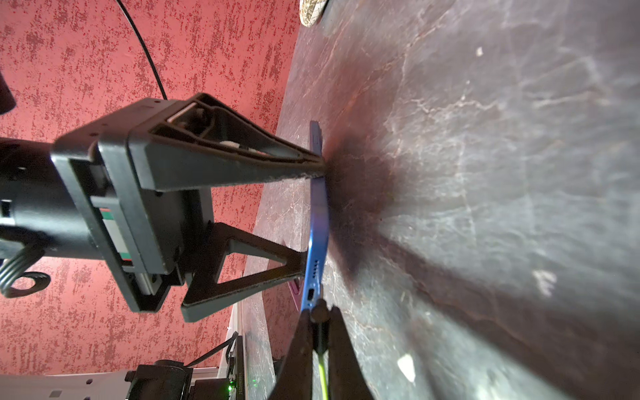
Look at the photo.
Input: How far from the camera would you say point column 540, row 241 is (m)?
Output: 0.061 m
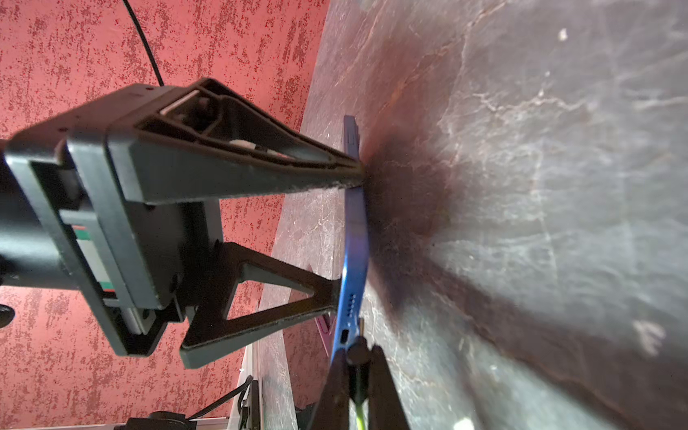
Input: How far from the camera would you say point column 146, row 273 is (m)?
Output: 0.099 m
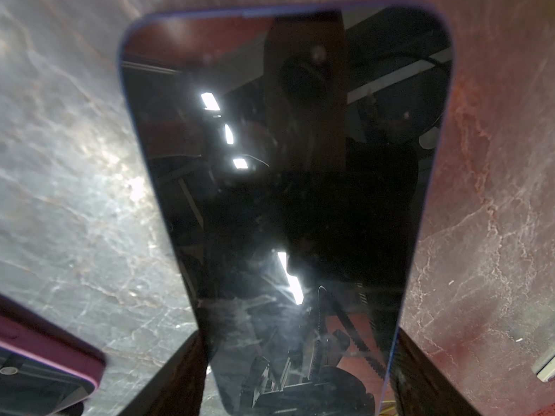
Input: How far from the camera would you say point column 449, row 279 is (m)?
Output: 0.132 m
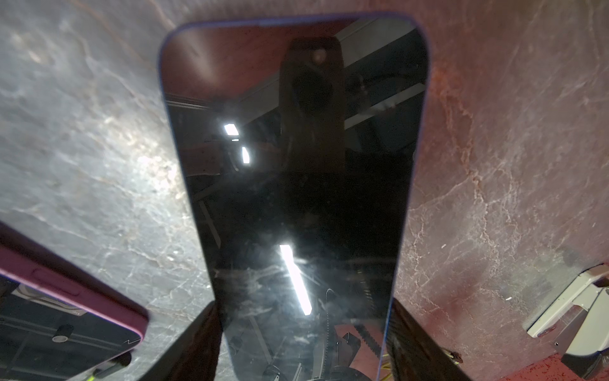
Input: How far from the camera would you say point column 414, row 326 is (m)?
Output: 0.076 m
